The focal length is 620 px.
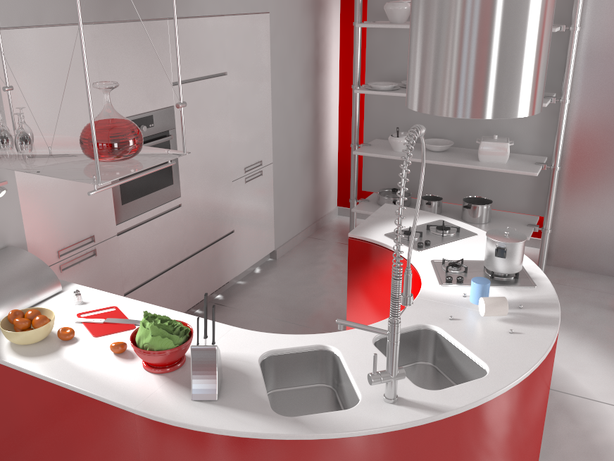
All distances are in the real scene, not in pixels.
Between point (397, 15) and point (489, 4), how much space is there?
236 cm

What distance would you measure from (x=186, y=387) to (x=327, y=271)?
120 inches

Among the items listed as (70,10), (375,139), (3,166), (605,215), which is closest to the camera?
(3,166)

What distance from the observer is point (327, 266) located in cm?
527

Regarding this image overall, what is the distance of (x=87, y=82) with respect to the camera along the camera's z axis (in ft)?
5.96

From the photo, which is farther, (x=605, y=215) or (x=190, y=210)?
(x=605, y=215)

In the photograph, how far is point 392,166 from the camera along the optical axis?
5.71 m

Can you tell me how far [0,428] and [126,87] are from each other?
1.87 m

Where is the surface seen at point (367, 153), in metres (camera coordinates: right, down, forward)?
(0.50, -0.64, 5.16)

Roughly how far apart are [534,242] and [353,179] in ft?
5.69

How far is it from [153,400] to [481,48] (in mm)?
1918

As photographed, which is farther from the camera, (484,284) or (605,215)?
(605,215)

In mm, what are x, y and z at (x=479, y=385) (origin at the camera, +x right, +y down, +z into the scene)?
(605, 546, 2206)

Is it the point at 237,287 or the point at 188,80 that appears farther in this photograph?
the point at 237,287

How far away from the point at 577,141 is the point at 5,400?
4.30 meters

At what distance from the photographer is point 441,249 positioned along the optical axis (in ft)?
11.0

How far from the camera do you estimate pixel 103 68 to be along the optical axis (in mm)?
3306

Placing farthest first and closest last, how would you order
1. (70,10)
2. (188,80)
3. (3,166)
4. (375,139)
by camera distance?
1. (375,139)
2. (188,80)
3. (70,10)
4. (3,166)

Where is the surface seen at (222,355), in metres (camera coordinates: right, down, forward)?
(-0.32, 0.48, 2.39)

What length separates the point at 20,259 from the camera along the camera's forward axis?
2855 mm

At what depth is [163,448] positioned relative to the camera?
82.5 inches

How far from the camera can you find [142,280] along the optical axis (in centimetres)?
388

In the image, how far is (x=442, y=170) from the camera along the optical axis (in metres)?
5.51
